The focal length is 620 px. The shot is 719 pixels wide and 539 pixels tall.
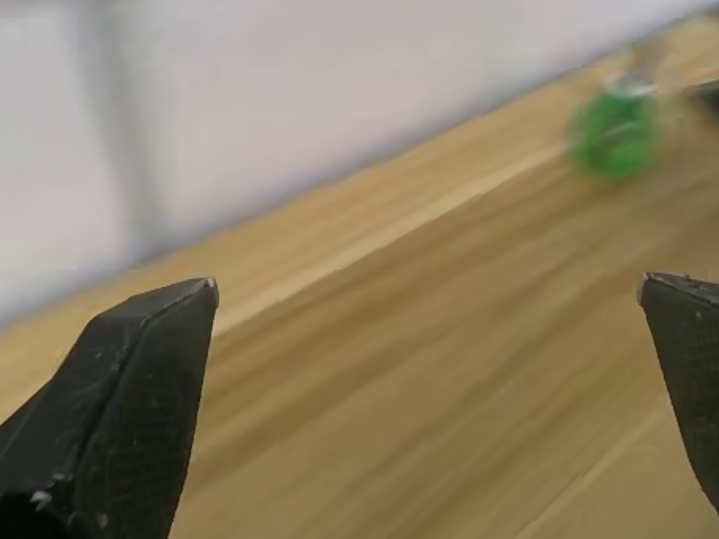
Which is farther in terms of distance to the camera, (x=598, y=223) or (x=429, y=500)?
(x=598, y=223)

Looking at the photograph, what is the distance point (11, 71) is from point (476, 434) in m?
0.214

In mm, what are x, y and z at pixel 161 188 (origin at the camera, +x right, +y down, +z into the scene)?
(-85, -35, 270)

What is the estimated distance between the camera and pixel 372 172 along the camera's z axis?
0.350m

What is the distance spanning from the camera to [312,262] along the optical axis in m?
0.307

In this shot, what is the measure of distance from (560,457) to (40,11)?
245 millimetres

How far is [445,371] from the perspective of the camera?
27.0 centimetres

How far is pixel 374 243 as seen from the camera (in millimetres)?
316

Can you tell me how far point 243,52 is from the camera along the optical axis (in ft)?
0.828

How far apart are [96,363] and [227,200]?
0.234 m

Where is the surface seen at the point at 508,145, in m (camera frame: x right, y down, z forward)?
(0.089, -0.074, 0.368)

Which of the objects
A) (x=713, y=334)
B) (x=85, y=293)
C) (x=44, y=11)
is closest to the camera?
(x=713, y=334)

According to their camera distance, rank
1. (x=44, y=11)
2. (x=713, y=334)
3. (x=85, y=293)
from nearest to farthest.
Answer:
(x=713, y=334) → (x=44, y=11) → (x=85, y=293)

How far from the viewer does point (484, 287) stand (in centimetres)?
29.9

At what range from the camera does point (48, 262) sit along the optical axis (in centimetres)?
25.8

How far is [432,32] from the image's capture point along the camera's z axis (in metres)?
0.314

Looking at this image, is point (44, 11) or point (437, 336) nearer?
point (44, 11)

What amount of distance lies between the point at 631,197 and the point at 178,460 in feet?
1.045

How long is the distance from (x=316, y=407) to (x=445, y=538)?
0.071 meters

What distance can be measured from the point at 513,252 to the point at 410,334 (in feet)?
0.242

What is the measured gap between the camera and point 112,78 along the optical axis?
225mm

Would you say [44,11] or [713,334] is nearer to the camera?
[713,334]

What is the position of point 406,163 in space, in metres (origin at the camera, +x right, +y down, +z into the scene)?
(0.027, -0.061, 0.356)
